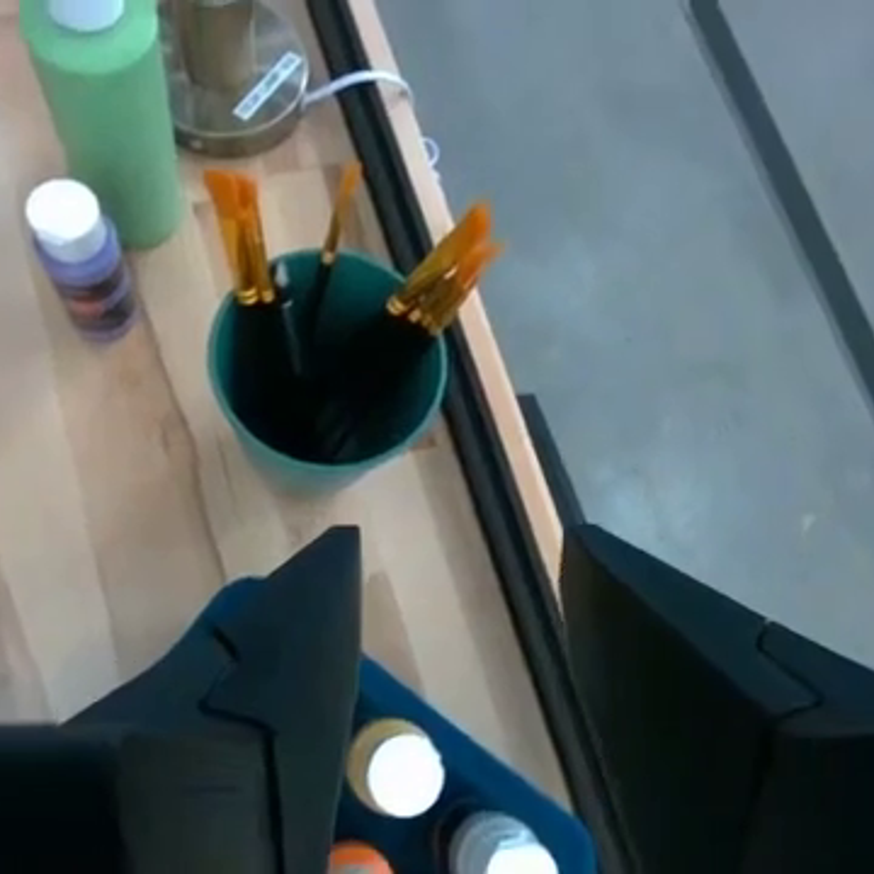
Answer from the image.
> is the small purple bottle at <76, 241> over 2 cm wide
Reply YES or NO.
YES
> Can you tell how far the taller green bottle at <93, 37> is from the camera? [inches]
11.3 in
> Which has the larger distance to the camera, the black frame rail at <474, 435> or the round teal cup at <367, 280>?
the black frame rail
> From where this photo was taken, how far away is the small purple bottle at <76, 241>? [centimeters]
31.2 cm
